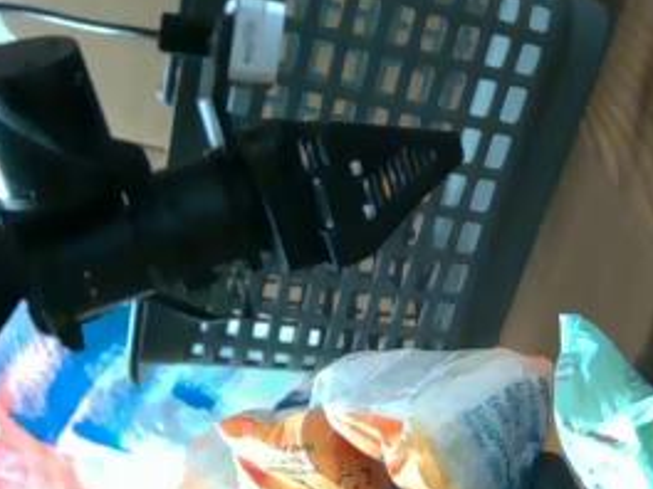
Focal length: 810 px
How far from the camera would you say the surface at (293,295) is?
about 24.3 in
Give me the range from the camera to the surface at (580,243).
about 19.6 in
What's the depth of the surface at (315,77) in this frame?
about 20.5 in
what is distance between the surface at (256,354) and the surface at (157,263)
about 10.8 in
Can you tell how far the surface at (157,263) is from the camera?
about 15.4 in
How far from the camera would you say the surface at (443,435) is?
about 3.3 in
